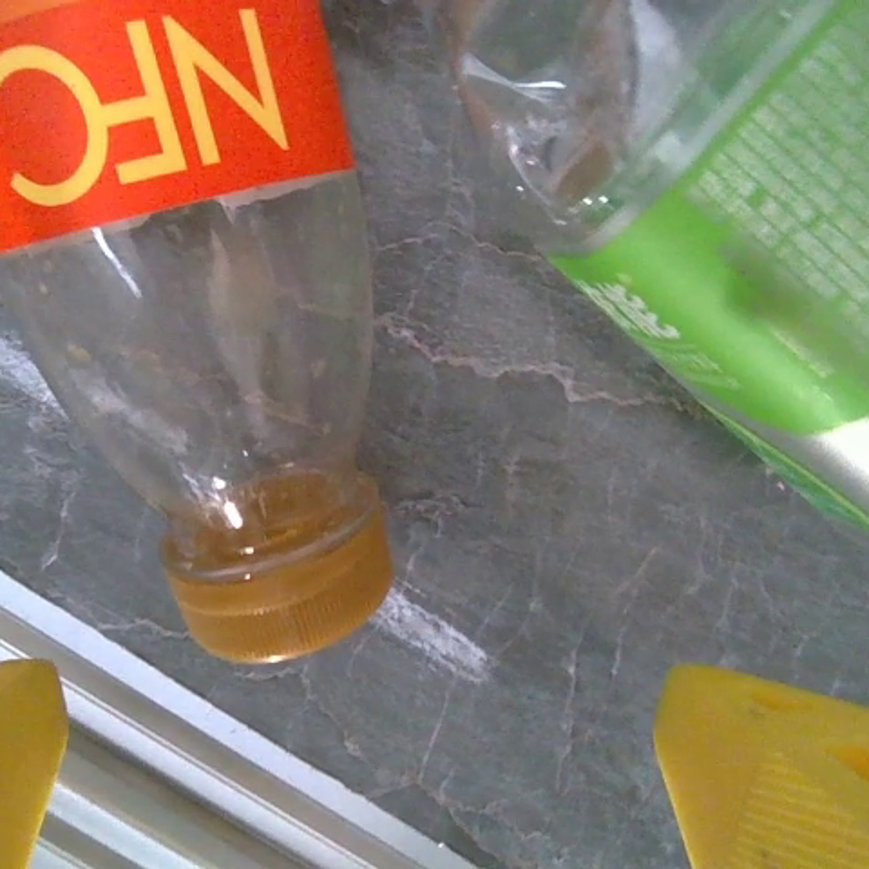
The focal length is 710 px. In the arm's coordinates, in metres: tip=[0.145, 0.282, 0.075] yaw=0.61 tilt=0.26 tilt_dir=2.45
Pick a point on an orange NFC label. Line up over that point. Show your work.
Orange NFC label: at (87, 113)
Going straight down, the gripper lands at: (371, 610)
Gap right in the picture ~ -0.032 m
Gap up in the picture ~ 0.073 m
Picture right, in the arm's axes = (cos(yaw), sin(yaw)) = (cos(0.61), sin(0.61)) = (0.820, 0.573)
Picture up, in the arm's axes = (-sin(yaw), cos(yaw)) = (-0.573, 0.820)
Move = gap right * picture right + gap up * picture up = -0.032 * (0.820, 0.573) + 0.073 * (-0.573, 0.820) = (-0.068, 0.042) m
Target = tip + move = (0.145, 0.282) + (-0.068, 0.042) = (0.077, 0.324) m
Length of the move = sqrt((-0.068)**2 + 0.042**2) = 0.080 m
Lined up already (within 0.02 m)? 0.080 >= 0.02, so no
